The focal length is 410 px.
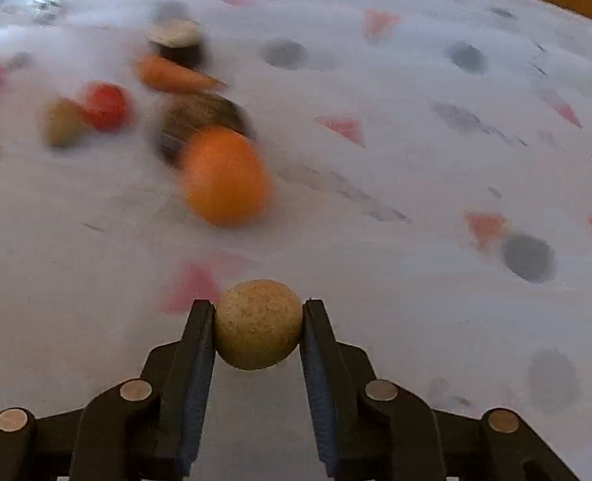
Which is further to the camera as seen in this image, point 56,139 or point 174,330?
point 56,139

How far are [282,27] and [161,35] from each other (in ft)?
0.300

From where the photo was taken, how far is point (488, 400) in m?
0.139

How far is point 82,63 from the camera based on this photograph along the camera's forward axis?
25.0 cm

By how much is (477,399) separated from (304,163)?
5.46 inches

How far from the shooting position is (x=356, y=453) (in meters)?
0.071

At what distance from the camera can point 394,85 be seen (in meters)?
0.256

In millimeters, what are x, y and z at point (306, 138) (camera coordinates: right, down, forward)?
(6, -55, 220)

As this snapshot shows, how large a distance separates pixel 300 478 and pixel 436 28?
29.6 centimetres

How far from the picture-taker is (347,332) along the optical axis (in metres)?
0.155

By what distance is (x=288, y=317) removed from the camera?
11.3 cm

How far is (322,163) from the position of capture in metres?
0.209

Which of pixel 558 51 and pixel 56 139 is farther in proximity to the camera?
pixel 558 51

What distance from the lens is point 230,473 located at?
120mm

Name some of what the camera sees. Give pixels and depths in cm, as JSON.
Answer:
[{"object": "small tan ball-shaped fruit", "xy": [258, 331], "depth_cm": 11.0}, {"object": "patterned tablecloth", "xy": [466, 135], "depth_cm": 23.2}]

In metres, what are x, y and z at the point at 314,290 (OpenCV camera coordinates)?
(0.007, 0.020, 0.165)

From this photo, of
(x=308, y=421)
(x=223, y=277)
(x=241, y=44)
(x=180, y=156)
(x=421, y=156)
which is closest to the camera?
(x=308, y=421)

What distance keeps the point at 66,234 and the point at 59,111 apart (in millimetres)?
76
